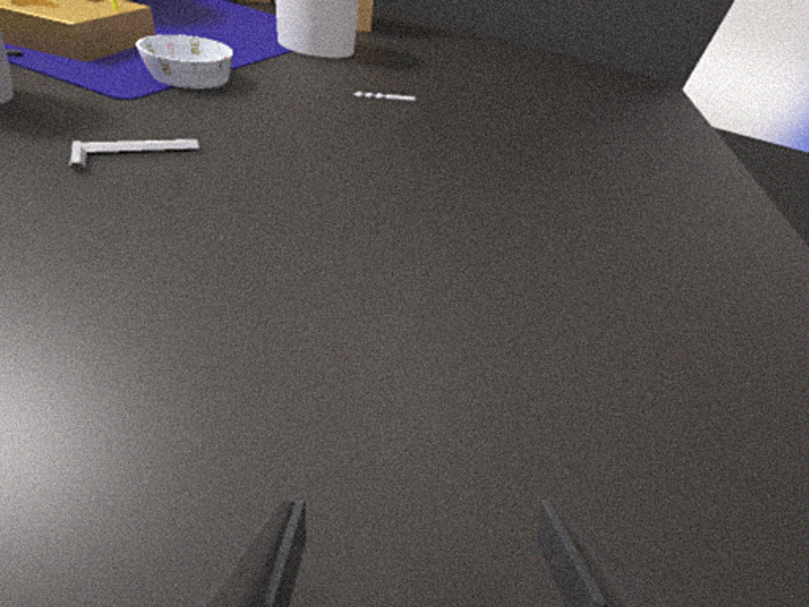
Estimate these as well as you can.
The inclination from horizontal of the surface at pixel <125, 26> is 90°.
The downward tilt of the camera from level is 43°.
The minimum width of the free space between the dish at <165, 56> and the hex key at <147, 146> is 111 mm.
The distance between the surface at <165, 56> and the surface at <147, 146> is 185 mm.
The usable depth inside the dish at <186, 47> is 22 mm.
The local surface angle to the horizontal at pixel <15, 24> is 90°.
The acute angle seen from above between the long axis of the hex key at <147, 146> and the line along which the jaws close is 26°.
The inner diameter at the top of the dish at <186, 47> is 75 mm.
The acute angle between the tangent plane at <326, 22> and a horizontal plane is 89°.
